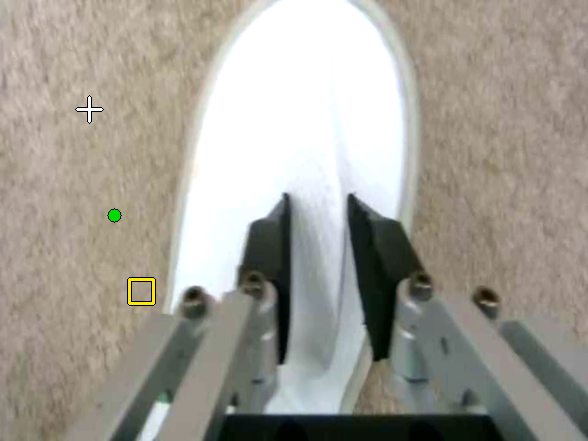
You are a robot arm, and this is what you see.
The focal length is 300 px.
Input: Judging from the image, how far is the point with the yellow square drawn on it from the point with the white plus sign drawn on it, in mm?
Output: Close to 90 millimeters.
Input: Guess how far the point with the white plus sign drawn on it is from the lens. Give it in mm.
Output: Its depth is about 177 millimeters.
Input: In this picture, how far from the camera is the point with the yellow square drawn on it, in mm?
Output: It's about 161 millimeters away.
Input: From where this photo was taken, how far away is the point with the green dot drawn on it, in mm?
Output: About 168 millimeters.
